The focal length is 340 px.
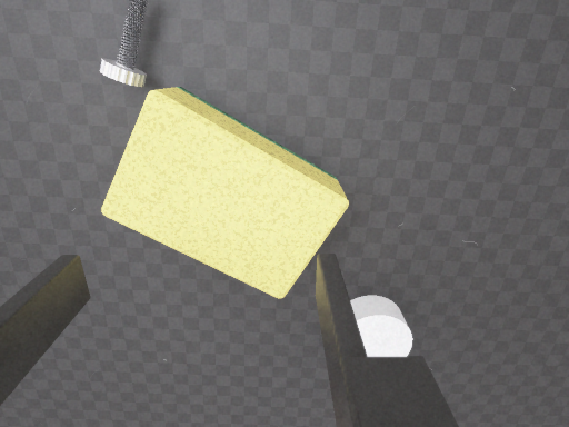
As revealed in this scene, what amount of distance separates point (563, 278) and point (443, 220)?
9.3cm

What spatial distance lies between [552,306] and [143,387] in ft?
0.954

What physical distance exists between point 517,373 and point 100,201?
0.306 meters

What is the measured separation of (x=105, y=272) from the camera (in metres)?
0.211

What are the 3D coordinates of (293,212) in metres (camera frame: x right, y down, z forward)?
(0.004, 0.000, 0.154)

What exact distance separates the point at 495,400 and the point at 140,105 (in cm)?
31.8

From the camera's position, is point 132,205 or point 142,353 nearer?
point 132,205

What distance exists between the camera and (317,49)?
163mm

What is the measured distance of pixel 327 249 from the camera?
0.674 ft

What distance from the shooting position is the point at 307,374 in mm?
245

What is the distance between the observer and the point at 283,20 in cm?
15.8

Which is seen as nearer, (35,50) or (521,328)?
(35,50)

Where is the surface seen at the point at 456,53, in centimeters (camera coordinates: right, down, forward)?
(8.4, -7.8, 16.4)

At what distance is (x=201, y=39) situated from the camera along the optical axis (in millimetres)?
161

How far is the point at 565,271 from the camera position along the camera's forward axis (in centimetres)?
21.2

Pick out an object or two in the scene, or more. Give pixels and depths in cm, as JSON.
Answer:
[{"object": "cap", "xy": [381, 326], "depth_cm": 20.3}, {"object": "bolt", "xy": [128, 49], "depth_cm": 15.1}, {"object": "sponge", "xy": [222, 192], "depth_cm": 15.0}]

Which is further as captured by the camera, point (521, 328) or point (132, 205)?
point (521, 328)

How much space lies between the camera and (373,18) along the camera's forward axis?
6.21 inches
